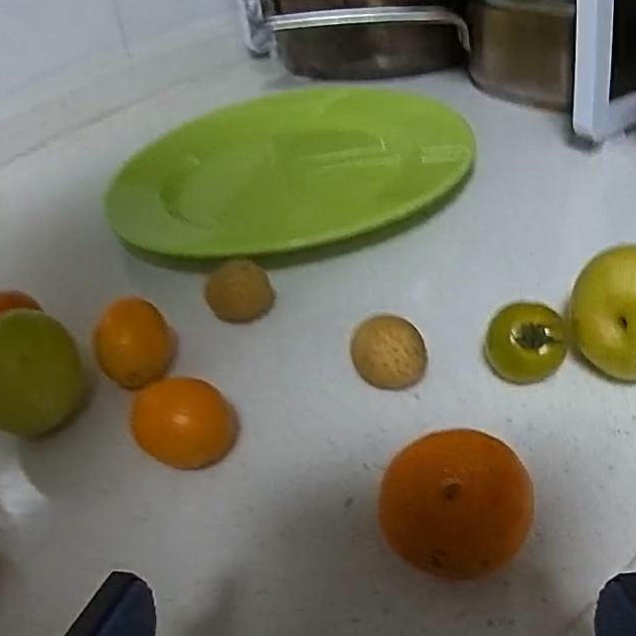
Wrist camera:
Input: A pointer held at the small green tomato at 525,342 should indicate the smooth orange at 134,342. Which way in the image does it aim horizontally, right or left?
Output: Left
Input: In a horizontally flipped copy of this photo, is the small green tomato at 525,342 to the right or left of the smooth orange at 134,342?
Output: Left
